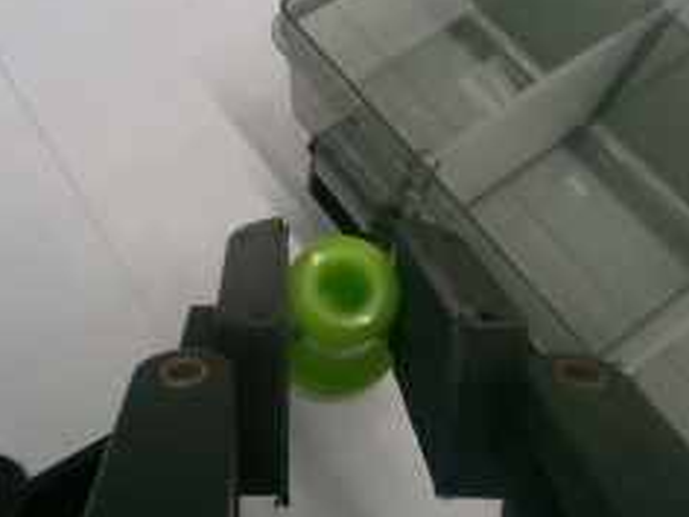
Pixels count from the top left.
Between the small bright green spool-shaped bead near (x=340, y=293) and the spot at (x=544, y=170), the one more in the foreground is the small bright green spool-shaped bead near (x=340, y=293).
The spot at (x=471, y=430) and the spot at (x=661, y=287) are 9.9 cm apart.
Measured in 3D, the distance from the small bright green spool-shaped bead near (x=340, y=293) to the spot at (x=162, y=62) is 11.7 cm.
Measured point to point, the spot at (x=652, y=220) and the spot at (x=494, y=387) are 10.6 cm apart.
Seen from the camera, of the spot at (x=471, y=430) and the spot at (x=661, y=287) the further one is the spot at (x=661, y=287).
